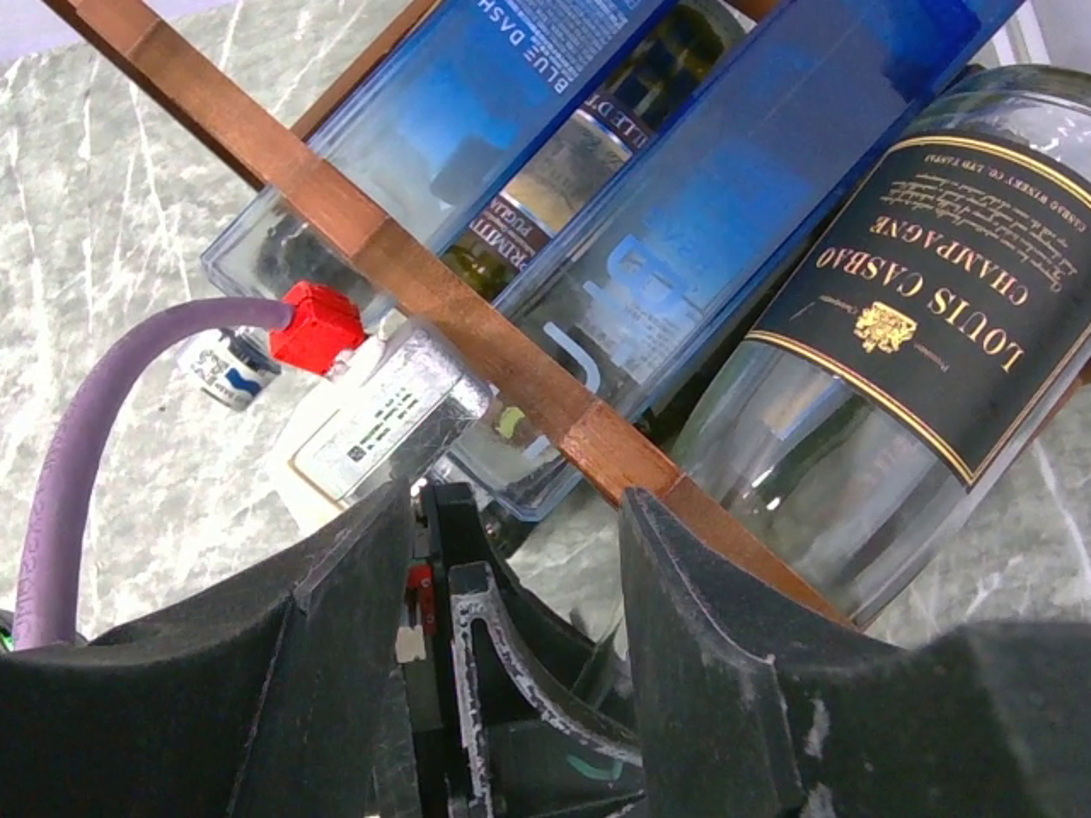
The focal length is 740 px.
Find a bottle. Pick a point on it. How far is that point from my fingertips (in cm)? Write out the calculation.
Where the fingertips would meet: at (511, 498), depth: about 14.9 cm
Bottle: at (935, 322), depth: about 19.5 cm
Forward = object depth - fingertip depth = 19.5 - 14.9 = 4.6 cm
Right of the fingertips: about 11.0 cm
Down from the fingertips: about -4.1 cm
Total distance = sqrt(forward^2 + right^2 + down^2) = sqrt(4.6^2 + 11.0^2 + (-4.1)^2) = 12.6 cm
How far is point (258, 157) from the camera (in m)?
0.203
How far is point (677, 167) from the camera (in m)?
0.240
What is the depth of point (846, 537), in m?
0.196
